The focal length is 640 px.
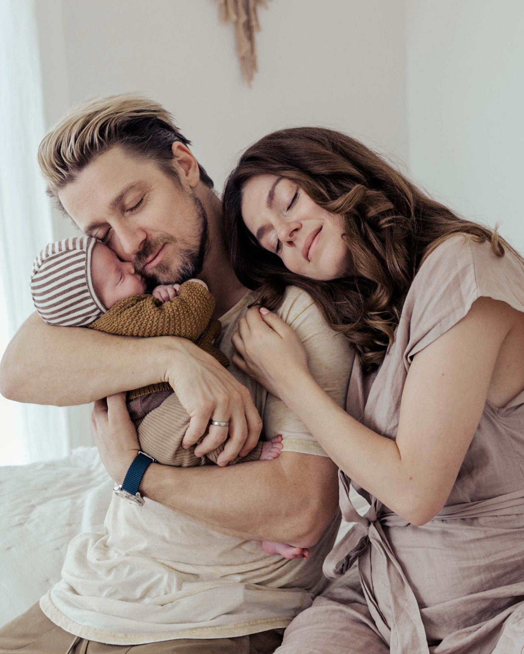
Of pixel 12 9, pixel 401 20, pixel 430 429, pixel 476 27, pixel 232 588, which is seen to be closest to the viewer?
pixel 430 429

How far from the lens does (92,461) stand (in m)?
2.20

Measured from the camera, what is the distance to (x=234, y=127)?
3327 mm

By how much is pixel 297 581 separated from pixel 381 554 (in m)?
0.21

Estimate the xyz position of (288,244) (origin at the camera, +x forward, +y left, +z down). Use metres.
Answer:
(1.31, -0.05, -0.17)

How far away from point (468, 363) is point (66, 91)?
92.7 inches

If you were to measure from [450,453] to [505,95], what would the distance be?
2512 millimetres

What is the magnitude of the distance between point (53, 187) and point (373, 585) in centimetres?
110

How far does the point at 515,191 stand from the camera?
302 centimetres

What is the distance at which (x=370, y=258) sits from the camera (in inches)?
47.8

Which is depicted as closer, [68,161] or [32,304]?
[68,161]

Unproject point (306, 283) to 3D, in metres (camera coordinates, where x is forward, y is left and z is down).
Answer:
(1.36, -0.10, -0.09)

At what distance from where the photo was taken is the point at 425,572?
112cm

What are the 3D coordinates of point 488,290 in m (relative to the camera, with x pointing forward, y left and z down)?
(1.01, -0.36, -0.06)

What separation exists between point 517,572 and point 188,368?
673 mm

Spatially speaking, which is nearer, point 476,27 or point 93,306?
point 93,306

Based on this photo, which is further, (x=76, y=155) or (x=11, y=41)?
(x=11, y=41)

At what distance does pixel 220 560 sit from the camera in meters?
1.24

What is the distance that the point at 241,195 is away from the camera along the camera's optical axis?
1.42 m

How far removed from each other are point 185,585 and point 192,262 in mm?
682

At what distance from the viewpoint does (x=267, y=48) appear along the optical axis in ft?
11.1

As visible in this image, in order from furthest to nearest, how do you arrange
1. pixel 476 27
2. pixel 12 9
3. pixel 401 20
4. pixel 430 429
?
pixel 401 20, pixel 476 27, pixel 12 9, pixel 430 429

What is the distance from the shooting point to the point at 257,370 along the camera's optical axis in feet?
4.20
